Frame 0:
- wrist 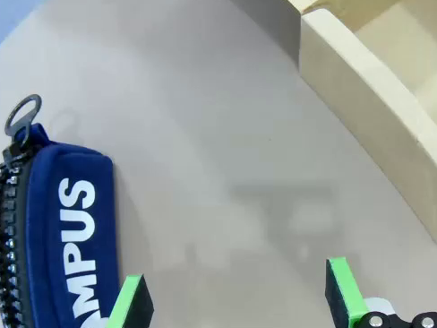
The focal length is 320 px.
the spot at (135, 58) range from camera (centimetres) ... 29.1
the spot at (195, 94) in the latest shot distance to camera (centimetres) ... 27.3
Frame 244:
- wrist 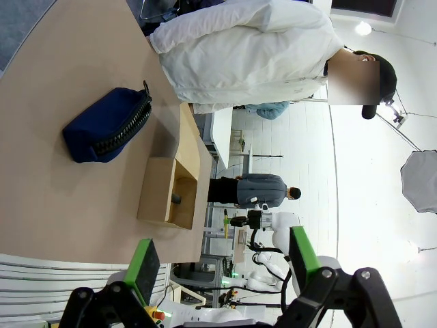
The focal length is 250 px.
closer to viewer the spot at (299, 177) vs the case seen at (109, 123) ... case seen at (109, 123)
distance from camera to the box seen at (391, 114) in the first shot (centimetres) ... 16.4
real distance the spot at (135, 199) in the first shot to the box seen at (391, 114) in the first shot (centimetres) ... 20.6
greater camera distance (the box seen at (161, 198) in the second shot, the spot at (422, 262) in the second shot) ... spot at (422, 262) in the second shot
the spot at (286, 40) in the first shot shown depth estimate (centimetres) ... 26.6
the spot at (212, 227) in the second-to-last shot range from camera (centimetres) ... 25.3
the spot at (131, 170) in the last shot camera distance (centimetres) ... 61.6
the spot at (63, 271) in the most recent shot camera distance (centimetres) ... 49.8
